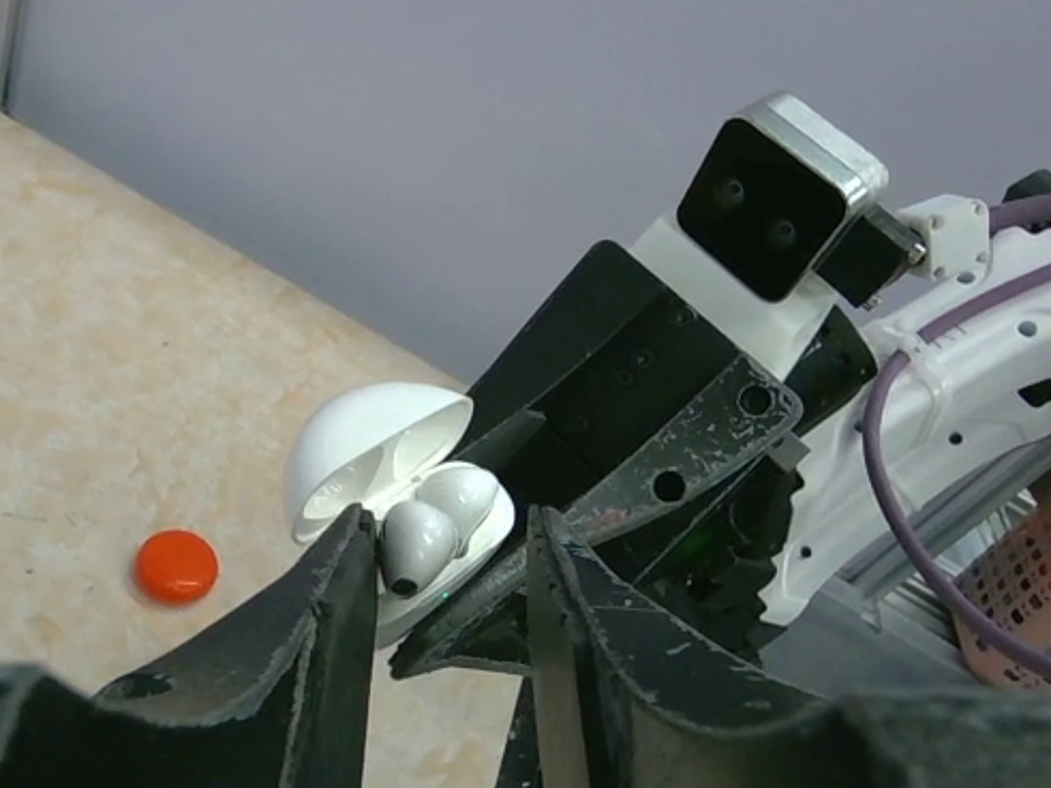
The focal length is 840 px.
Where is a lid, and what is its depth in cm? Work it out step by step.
Position in the image: (377, 435)
Opposite edges: (285, 491), (450, 391)
Apparent size = sqrt((450 - 285)^2 + (491 - 391)^2) = 193 px
Actual size: about 3.7 cm
Distance from the camera = focal length * actual size / apparent size = 840 * 3.7 / 193 = 16.1 cm
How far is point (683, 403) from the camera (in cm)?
22.5
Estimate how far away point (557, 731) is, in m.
0.096
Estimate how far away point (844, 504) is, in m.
0.454
